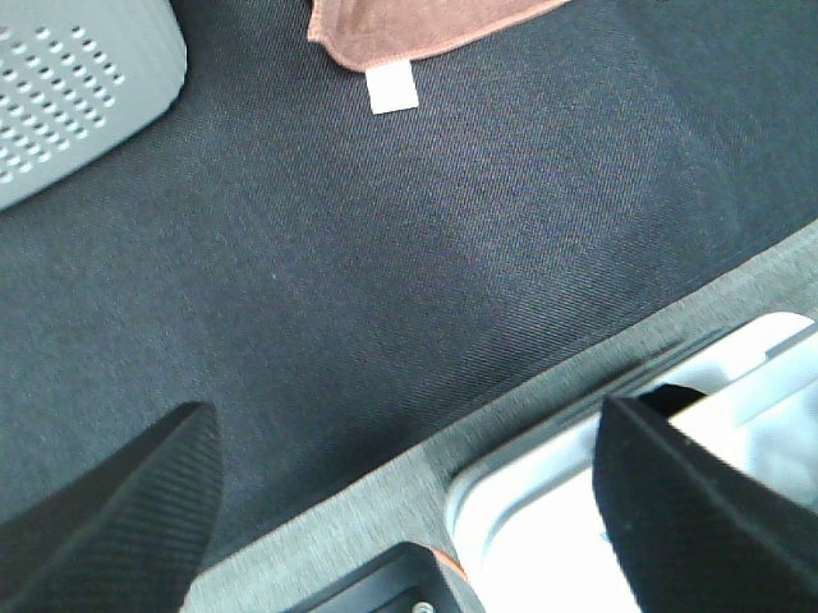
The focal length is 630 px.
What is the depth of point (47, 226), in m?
0.340
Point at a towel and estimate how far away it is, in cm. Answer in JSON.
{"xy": [409, 26], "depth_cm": 36.3}
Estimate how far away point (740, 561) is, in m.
0.074
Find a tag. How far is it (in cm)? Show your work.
Position in the image: (393, 87)
Edges: (386, 64), (396, 111)
Size in the image = √((396 - 386)² + (111 - 64)²) = 48 px
Actual size ≈ 2.8 cm
Distance = focal length · actual size / size in the image = 630 · 2.8 / 48 = 36.8 cm
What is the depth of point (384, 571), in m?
0.289
